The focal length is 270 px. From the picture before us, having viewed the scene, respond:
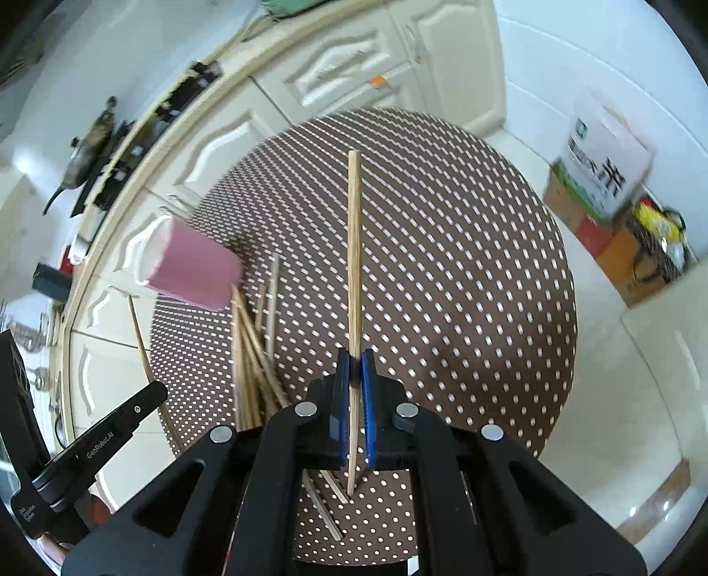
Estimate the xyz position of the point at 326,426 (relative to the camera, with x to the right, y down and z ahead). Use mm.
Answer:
(-7, 39, 70)

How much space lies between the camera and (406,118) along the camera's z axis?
279 millimetres

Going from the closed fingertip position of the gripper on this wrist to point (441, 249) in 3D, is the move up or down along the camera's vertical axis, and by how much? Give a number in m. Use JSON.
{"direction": "up", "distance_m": 0.070}

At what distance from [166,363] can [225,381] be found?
153 mm

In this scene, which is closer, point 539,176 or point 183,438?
point 183,438

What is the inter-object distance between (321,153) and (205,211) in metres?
0.226

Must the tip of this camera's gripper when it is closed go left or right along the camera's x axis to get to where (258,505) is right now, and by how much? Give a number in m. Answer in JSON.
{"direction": "left", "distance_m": 0.020}

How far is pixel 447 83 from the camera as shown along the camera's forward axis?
2.222 feet

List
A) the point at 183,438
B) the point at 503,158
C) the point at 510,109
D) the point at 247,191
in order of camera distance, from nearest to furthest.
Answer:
the point at 503,158, the point at 183,438, the point at 247,191, the point at 510,109

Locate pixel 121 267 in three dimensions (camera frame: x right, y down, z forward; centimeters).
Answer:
(-78.2, -7.3, 66.7)

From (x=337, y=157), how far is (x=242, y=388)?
0.279 metres

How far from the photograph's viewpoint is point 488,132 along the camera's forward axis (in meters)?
0.950

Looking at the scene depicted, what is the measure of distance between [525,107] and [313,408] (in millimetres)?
1213

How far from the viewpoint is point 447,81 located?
670 mm

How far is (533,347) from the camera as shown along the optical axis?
16.5cm

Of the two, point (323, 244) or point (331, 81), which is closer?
point (323, 244)

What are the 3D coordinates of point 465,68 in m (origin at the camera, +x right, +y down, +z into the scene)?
(0.380, -0.746, 0.635)

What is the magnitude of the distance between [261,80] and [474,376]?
27.89 inches

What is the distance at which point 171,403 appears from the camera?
0.993ft

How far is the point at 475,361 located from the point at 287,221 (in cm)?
24.0

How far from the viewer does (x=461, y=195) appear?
0.223 meters

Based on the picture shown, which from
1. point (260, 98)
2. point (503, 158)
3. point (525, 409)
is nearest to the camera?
point (525, 409)

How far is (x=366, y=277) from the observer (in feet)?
0.778

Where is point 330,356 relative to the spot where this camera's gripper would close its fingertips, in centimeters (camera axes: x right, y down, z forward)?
(-2.1, 2.1, 10.1)

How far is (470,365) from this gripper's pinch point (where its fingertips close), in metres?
0.101

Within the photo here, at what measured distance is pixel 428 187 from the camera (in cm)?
24.0

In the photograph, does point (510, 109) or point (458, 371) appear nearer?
point (458, 371)
